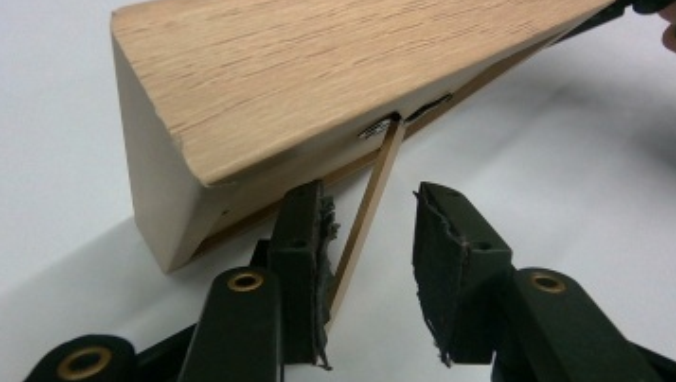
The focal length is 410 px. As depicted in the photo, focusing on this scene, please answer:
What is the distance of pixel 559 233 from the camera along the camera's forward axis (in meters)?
0.205

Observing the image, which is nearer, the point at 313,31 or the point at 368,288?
the point at 313,31

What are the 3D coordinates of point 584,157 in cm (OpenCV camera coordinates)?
(14.5, -1.9, 24.2)

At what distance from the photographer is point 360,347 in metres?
0.153

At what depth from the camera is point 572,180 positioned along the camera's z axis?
229mm

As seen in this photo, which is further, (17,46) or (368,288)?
(17,46)

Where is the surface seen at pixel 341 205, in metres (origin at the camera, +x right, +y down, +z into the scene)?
(0.002, 0.007, 0.191)

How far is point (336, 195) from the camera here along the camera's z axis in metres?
0.194

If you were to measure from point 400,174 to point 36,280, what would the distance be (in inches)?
6.28

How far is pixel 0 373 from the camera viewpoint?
0.128 metres

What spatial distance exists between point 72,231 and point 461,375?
0.161 meters

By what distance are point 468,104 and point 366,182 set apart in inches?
3.74

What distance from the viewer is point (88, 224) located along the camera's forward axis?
0.535ft

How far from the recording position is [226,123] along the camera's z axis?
53 millimetres

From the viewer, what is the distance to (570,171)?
0.234 meters

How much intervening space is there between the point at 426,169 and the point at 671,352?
0.134 meters

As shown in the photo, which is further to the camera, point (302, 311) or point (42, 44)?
point (42, 44)

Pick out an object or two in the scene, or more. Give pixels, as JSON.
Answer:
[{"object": "thin wooden strip", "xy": [368, 212]}]
